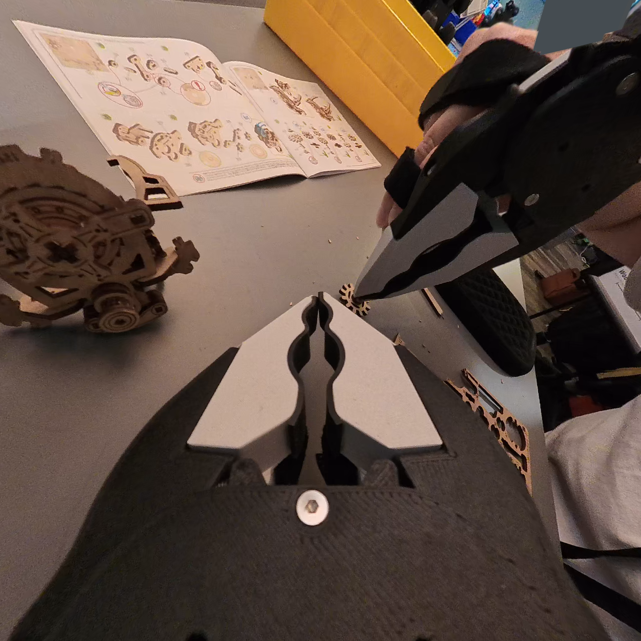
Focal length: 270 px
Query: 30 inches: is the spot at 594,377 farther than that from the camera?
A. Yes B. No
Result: A
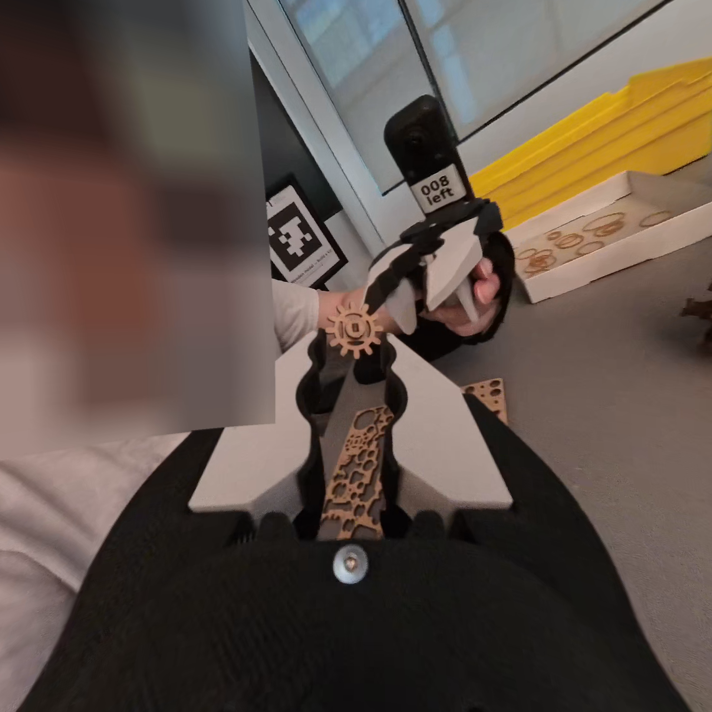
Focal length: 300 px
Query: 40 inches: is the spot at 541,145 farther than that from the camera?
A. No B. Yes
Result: A
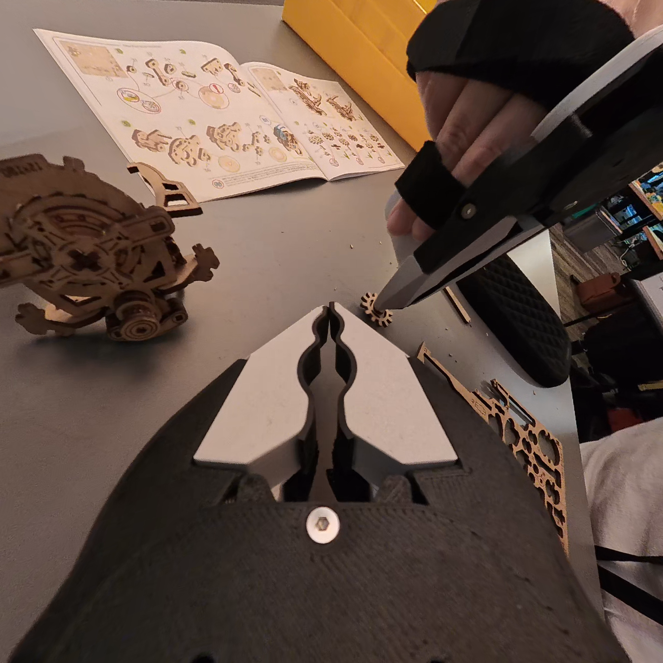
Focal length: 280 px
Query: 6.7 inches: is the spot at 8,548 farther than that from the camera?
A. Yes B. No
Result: B
